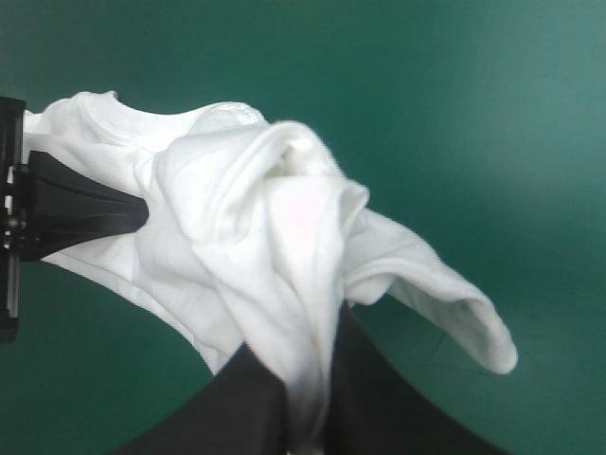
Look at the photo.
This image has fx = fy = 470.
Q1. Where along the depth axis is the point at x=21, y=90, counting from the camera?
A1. ~40.4 cm

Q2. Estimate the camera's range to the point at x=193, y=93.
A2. ~30.8 cm

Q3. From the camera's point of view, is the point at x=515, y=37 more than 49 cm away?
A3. Nope

